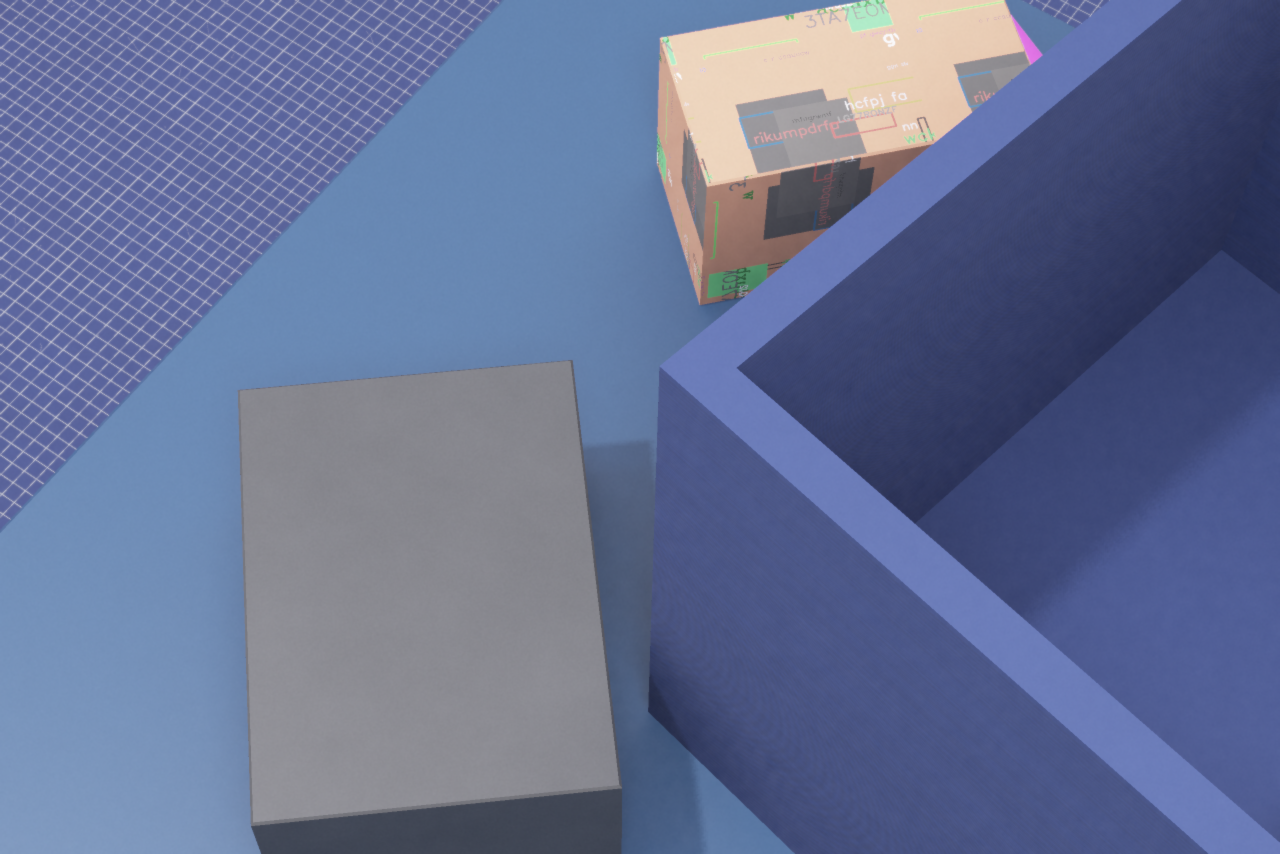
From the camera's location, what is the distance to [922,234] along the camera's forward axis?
0.632 meters

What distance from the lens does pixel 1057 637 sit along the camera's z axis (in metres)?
0.798

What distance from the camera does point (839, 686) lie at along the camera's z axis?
2.099 ft

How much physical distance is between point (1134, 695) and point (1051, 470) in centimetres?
8.9

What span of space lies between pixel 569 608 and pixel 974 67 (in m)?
0.254

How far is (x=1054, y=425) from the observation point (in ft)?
2.759

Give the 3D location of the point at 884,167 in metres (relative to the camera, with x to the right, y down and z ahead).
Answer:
(0.086, -0.091, 0.820)

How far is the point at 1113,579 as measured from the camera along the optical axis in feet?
2.656

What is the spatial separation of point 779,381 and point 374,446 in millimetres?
181

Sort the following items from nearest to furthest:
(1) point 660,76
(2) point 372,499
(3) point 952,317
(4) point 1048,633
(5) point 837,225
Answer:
(5) point 837,225 < (3) point 952,317 < (2) point 372,499 < (4) point 1048,633 < (1) point 660,76

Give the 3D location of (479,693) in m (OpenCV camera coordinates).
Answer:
(-0.049, 0.081, 0.713)

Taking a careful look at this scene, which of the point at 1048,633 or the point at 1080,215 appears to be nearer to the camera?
the point at 1080,215

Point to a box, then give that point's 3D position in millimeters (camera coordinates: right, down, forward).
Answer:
(425, 618), at (-67, 59, 726)

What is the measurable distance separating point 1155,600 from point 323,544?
28.6 cm

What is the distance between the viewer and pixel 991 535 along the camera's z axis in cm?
81.8

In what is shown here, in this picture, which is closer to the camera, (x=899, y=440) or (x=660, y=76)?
(x=899, y=440)

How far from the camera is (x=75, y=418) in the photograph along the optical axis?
1647mm

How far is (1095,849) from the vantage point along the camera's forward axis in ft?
1.896
